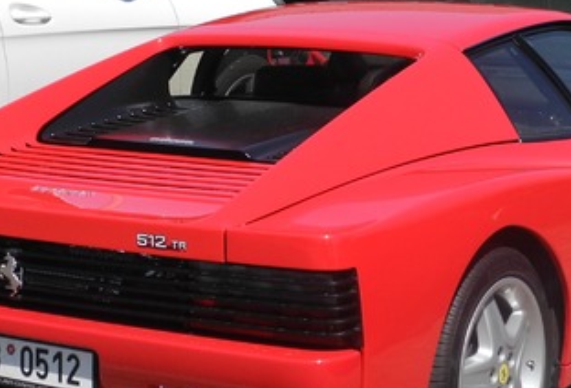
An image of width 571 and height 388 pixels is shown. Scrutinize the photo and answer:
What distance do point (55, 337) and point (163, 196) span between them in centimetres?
50

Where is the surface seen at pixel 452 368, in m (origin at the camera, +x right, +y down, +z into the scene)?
(0.48, 0.50, 4.75)

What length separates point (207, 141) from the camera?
5.36 m

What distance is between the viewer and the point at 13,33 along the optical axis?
7.77 meters

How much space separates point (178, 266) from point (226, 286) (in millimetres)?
159

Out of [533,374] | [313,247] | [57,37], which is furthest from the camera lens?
[57,37]

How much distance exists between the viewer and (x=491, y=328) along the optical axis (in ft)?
16.5

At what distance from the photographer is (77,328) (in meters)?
4.69

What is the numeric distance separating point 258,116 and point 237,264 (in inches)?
50.3

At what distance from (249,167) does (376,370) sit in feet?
2.98

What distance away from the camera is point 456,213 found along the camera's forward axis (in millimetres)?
4754

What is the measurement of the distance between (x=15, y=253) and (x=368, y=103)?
3.85 feet

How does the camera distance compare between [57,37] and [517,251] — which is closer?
[517,251]

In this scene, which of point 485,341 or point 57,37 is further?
point 57,37

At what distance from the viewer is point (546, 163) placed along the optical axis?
17.7 ft

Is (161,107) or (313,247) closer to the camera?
(313,247)

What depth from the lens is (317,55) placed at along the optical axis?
5.86 metres

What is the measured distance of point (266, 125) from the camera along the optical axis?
5.50 m

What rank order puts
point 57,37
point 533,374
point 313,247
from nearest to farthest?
1. point 313,247
2. point 533,374
3. point 57,37

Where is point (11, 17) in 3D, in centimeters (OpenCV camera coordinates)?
(-127, -82, 777)

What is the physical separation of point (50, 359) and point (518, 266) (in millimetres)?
1433

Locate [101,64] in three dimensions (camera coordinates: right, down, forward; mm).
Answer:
(-662, -465, 6036)

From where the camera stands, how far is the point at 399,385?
4.53 meters
